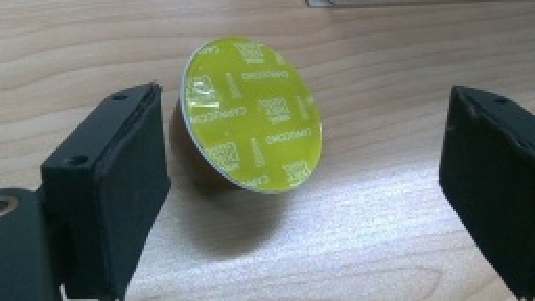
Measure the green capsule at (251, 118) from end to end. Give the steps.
Actual size ≈ 5.2 cm
Edge pixels: (204, 46), (296, 185)
Size in the image = √((296 − 204)² + (185 − 46)²) = 167 px
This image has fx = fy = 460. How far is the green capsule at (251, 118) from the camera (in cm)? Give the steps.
Distance = focal length × actual size / size in the image = 460 × 5.2 / 167 = 14.3 cm
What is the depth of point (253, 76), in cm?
14.8
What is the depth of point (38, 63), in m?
0.179
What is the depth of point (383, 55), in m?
0.223
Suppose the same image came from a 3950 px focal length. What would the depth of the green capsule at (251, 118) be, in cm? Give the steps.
Distance = focal length × actual size / size in the image = 3950 × 5.2 / 167 = 123.0 cm
